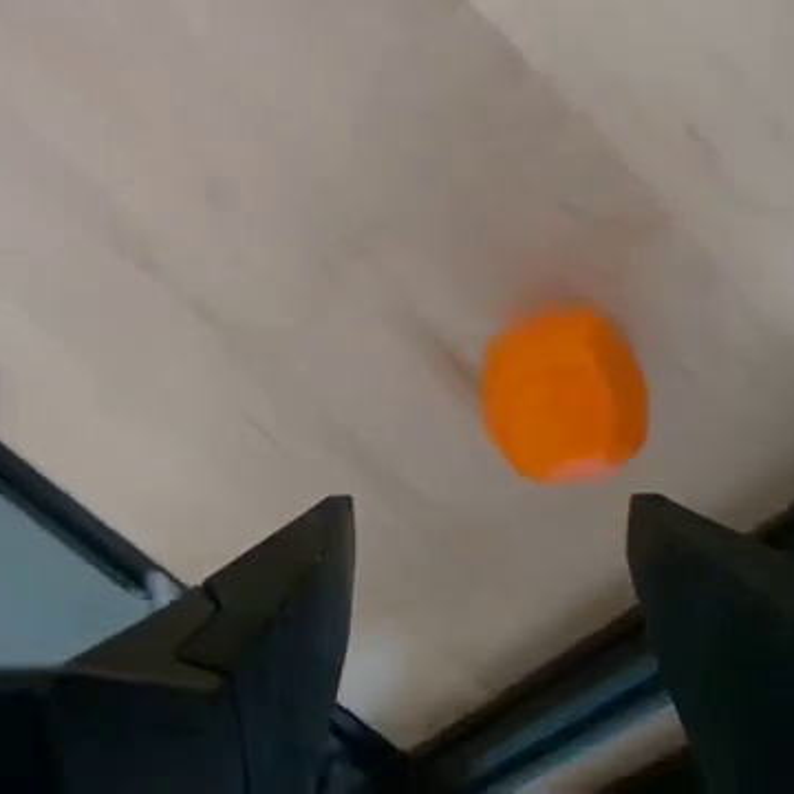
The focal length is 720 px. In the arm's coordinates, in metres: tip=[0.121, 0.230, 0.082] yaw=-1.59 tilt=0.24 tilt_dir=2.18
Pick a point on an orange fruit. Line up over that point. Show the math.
Orange fruit: at (561, 382)
Spot straight below the gripper: (513, 383)
Error right in the picture ~ 0.010 m
Error up in the picture ~ 0.002 m
Picture right, in the arm's axes = (cos(yaw), sin(yaw)) = (cos(-1.59), sin(-1.59)) = (-0.019, -1.000)
Picture up, in the arm's axes = (-sin(yaw), cos(yaw)) = (1.000, -0.019)
Move = error right * picture right + error up * picture up = 0.010 * (-0.019, -1.000) + 0.002 * (1.000, -0.019) = (0.002, -0.010) m
Goal = tip + move = (0.121, 0.230) + (0.002, -0.010) = (0.123, 0.220) m
Distance to move = sqrt(0.002**2 + (-0.010)**2) = 0.010 m
Already lined up (within 0.02 m)? 0.010 < 0.02, so yes
